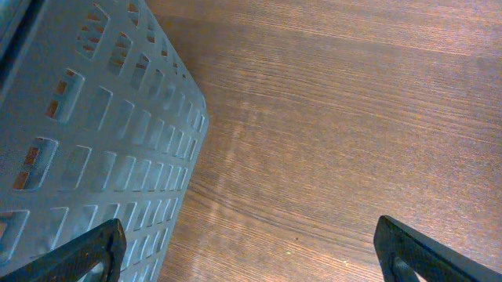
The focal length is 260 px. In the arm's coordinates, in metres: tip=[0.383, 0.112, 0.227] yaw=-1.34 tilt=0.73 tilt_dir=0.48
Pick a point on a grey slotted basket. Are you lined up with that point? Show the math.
Grey slotted basket: pixel (103, 113)
Spot straight below the gripper: (292, 213)
Gap right in the picture ≈ -0.100 m
Gap up in the picture ≈ 0.065 m
Picture right, in the arm's axes = (cos(yaw), sin(yaw)) = (cos(-1.34), sin(-1.34)) = (0.229, -0.973)
Picture up, in the arm's axes = (-sin(yaw), cos(yaw)) = (0.973, 0.229)
Move = gap right × picture right + gap up × picture up = -0.100 × (0.229, -0.973) + 0.065 × (0.973, 0.229) = (0.040, 0.112) m
New position = tip + move = (0.383, 0.112) + (0.040, 0.112) = (0.423, 0.224) m
Distance to move = √(0.040² + 0.112²) = 0.119 m
Lined up (within 0.02 m)? 0.119 ≥ 0.02, so no
